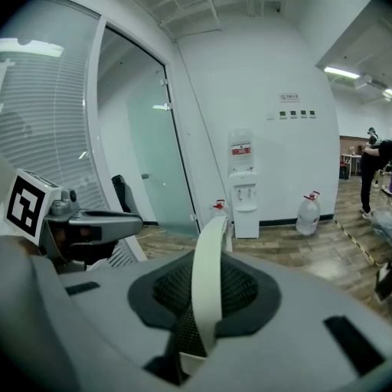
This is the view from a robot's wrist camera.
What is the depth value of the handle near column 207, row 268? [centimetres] 8
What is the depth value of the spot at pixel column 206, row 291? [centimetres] 8
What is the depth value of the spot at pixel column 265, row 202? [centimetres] 134
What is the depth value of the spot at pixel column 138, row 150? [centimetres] 160
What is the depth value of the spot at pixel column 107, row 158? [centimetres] 212
